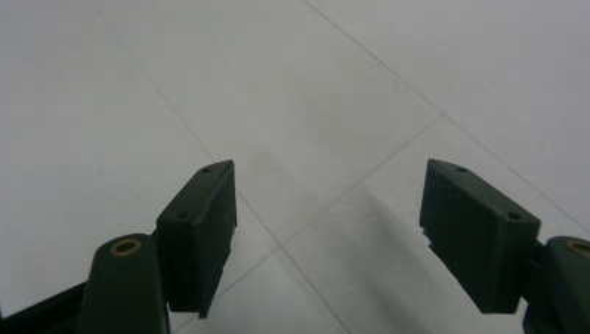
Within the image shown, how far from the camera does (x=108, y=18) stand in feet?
0.574

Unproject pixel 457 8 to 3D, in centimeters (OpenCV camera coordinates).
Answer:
(8.9, -8.7, 17.1)

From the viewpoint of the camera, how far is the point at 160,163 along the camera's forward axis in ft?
0.457

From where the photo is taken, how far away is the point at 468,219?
0.074 metres

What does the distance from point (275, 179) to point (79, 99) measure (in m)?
0.104

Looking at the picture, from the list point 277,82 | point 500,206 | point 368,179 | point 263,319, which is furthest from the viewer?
point 277,82

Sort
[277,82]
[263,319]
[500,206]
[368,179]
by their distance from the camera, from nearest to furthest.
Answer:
1. [500,206]
2. [263,319]
3. [368,179]
4. [277,82]

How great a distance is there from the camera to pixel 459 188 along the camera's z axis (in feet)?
0.253

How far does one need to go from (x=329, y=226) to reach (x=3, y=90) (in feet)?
0.555

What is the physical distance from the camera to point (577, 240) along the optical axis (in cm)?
6.4

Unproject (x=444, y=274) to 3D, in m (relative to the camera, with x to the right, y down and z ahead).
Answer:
(0.055, 0.039, 0.117)

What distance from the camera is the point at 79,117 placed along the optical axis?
0.150 meters

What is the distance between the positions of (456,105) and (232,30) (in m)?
0.118

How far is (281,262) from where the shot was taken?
121 mm

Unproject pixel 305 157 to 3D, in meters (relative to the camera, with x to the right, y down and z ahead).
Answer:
(0.005, -0.004, 0.138)

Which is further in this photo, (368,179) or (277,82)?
(277,82)

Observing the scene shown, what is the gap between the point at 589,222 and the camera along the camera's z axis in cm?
12.2

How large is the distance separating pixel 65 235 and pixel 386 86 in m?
0.151

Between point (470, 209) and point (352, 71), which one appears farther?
point (352, 71)

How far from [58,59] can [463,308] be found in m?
0.215

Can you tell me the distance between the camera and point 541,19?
16.6cm

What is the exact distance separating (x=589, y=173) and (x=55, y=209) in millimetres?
220

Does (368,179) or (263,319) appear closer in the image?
(263,319)
